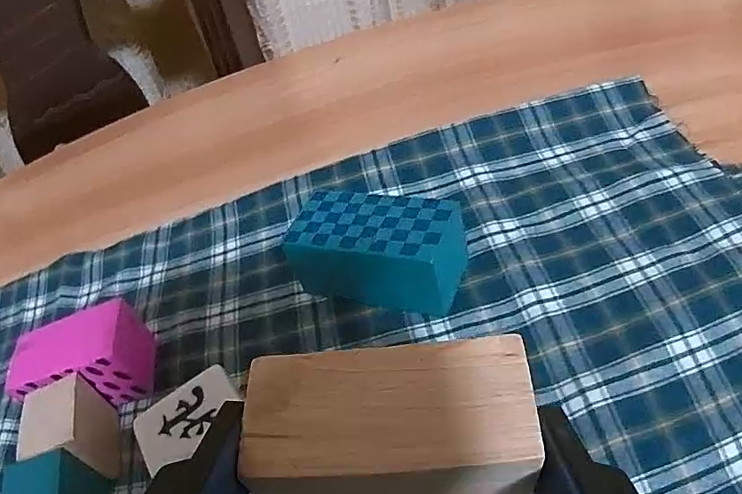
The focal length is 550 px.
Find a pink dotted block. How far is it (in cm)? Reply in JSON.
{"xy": [104, 343], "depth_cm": 18.0}
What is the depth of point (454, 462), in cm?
9.7
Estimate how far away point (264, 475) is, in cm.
9.8
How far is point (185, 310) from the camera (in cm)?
22.1
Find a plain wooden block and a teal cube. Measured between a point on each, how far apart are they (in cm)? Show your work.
Plain wooden block: pixel (65, 415), depth ≈ 16.0 cm
Teal cube: pixel (390, 251), depth ≈ 17.8 cm
Offset in the image plane ≈ 12.5 cm
Depth offset = 17.8 - 16.0 = 1.8 cm
Total distance = √(offset in the image plane² + depth offset²) = √(12.5² + 1.8²) = 12.6 cm
